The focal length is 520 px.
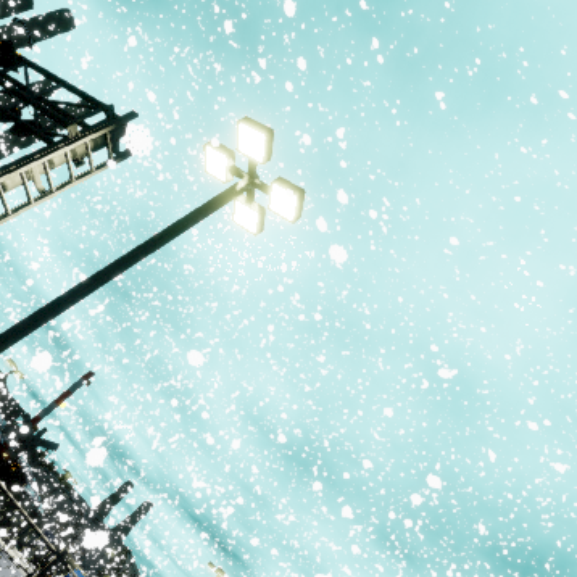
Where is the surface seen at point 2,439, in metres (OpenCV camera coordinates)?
(-32.23, 16.84, 53.98)

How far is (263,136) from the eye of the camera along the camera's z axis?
9.43m

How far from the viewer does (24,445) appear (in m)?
15.5

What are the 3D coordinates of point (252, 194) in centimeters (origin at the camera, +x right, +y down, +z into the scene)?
(-81, -192, 1060)

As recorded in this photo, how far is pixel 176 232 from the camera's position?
9.11 metres

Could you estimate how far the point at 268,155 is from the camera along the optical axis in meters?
9.77

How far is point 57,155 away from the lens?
917 centimetres

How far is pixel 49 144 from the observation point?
34.7ft

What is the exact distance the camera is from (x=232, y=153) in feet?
34.2

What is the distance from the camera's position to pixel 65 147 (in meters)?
9.23

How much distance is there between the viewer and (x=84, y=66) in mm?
6113
